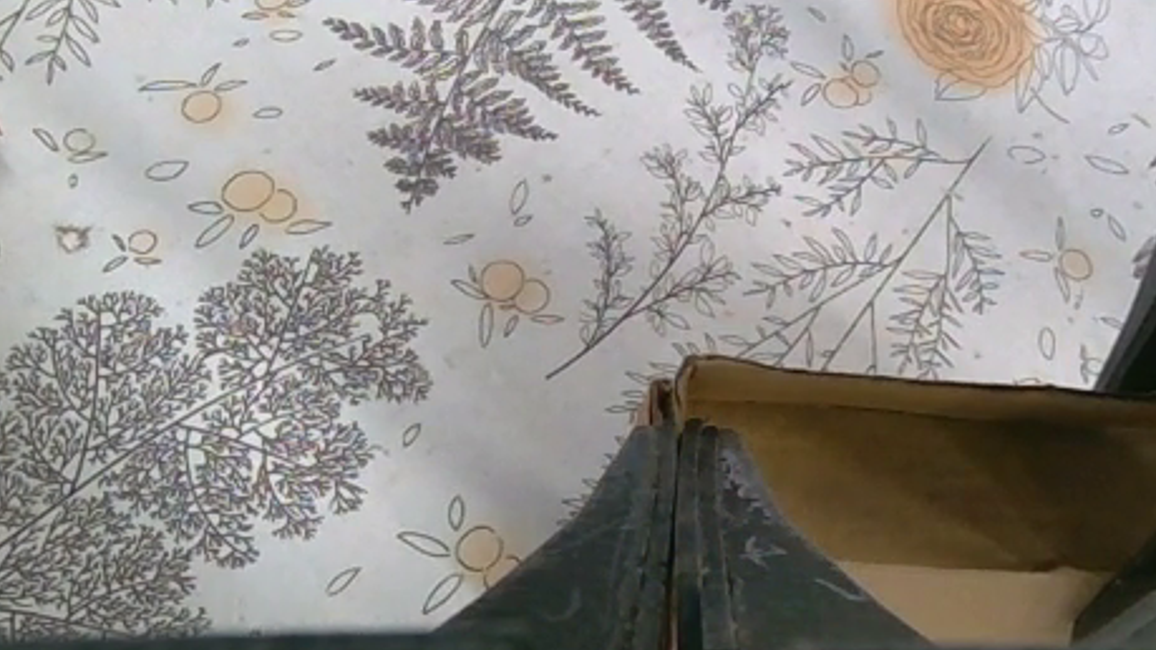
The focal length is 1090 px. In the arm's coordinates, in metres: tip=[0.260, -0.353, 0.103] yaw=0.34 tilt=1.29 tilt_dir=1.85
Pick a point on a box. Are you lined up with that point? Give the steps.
Box: at (980, 495)
Spot straight below the gripper: (596, 571)
Offset right in the image ≈ 0.043 m
Offset up in the image ≈ -0.004 m
Image right, in the arm's axes = (cos(yaw), sin(yaw)) = (cos(0.34), sin(0.34)) = (0.943, 0.333)
Image up, in the arm's axes = (-sin(yaw), cos(yaw)) = (-0.333, 0.943)
Move = offset right × image right + offset up × image up = 0.043 × (0.943, 0.333) + (-0.004) × (-0.333, 0.943) = (0.042, 0.011) m
Goal = tip + move = (0.260, -0.353) + (0.042, 0.011) = (0.302, -0.342) m
Distance to move = √(0.042² + 0.011²) = 0.043 m
Lined up (within 0.02 m)? 0.043 ≥ 0.02, so no
